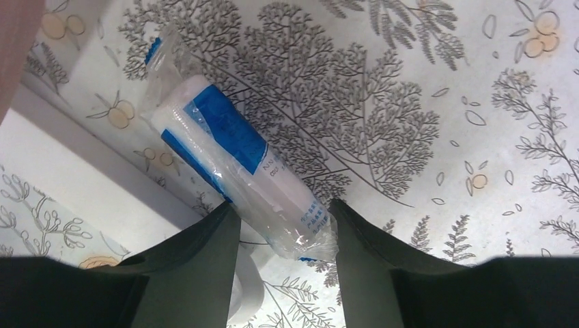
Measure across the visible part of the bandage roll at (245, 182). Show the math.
Physical span ≈ 2.8 cm
Opposite edges: (228, 201), (274, 154)
Apparent span = √((274 − 228)² + (201 − 154)²) = 66 px
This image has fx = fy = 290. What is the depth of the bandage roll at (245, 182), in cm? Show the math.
Distance from the camera = focal length × physical span ÷ apparent span = 290 × 2.8 ÷ 66 = 12.3 cm
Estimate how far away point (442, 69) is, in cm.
12.9
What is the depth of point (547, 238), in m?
0.151
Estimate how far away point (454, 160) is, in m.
0.141
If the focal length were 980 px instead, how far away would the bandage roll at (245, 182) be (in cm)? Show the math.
Distance from the camera = focal length × physical span ÷ apparent span = 980 × 2.8 ÷ 66 = 41.6 cm
